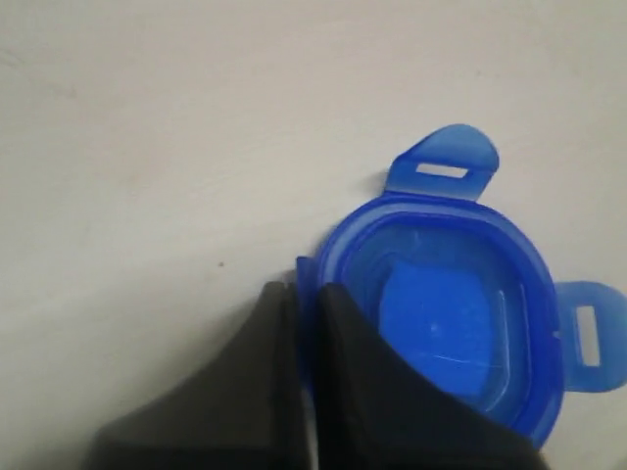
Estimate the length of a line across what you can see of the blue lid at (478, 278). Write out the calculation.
Real size ≈ 8.3 cm
Edge pixels: (369, 203), (577, 346)
Apparent size = √((577 - 369)² + (346 - 203)²) = 252 px
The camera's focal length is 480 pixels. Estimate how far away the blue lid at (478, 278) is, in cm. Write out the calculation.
Distance = focal length · real size / apparent size = 480 · 8.3 / 252 = 15.8 cm
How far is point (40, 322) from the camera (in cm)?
13.4
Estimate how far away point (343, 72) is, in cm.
17.3
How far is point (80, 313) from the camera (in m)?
0.136
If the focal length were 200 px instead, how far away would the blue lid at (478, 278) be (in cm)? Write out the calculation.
Distance = focal length · real size / apparent size = 200 · 8.3 / 252 = 6.6 cm
